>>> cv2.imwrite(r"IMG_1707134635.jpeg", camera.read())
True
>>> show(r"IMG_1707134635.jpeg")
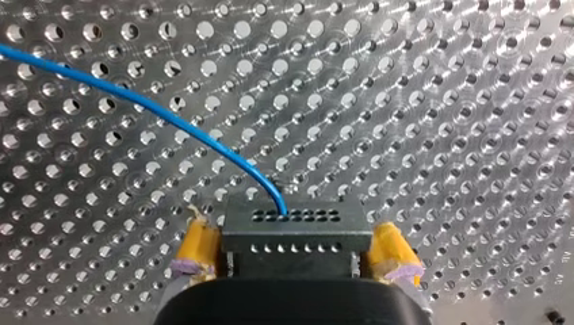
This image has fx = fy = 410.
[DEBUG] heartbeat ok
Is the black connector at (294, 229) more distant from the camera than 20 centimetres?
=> No
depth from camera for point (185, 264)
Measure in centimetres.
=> 11.1 centimetres
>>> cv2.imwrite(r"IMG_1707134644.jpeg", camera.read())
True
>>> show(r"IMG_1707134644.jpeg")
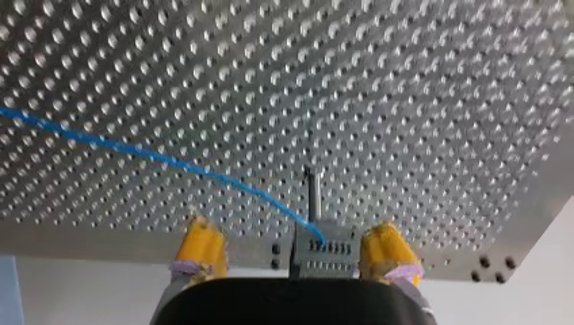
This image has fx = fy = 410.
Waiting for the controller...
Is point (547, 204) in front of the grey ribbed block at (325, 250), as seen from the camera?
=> No
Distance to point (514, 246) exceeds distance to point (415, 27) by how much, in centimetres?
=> 16.1 centimetres
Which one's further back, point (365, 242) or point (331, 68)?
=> Point (331, 68)
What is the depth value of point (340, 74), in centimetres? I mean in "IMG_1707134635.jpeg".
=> 23.3 centimetres
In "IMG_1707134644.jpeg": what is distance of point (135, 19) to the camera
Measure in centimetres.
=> 29.0 centimetres
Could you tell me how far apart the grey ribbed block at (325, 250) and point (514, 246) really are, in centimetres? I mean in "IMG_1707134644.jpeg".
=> 29.1 centimetres
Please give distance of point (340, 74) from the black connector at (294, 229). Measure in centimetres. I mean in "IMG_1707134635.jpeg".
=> 14.1 centimetres
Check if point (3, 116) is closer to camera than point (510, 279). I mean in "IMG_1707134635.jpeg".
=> Yes
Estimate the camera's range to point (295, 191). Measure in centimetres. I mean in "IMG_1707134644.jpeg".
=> 40.2 centimetres
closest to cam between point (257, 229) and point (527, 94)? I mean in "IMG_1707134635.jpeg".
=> Point (257, 229)
